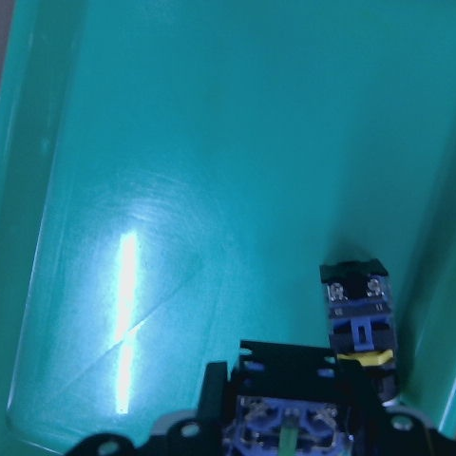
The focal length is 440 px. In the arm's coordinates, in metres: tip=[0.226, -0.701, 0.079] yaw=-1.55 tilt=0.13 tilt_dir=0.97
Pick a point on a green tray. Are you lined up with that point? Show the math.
Green tray: at (192, 152)
Spot straight below the gripper: (282, 387)
Offset right in the picture ≈ -0.048 m
Offset up in the picture ≈ 0.096 m
Picture right, in the arm's axes = (cos(yaw), sin(yaw)) = (cos(-1.55), sin(-1.55)) = (0.021, -1.000)
Picture up, in the arm's axes = (-sin(yaw), cos(yaw)) = (1.000, 0.021)
Move = offset right × picture right + offset up × picture up = -0.048 × (0.021, -1.000) + 0.096 × (1.000, 0.021) = (0.095, 0.050) m
Goal = tip + move = (0.226, -0.701) + (0.095, 0.050) = (0.321, -0.651) m
Length of the move = √(0.095² + 0.050²) = 0.107 m
Lined up (within 0.02 m)? 0.107 ≥ 0.02, so no
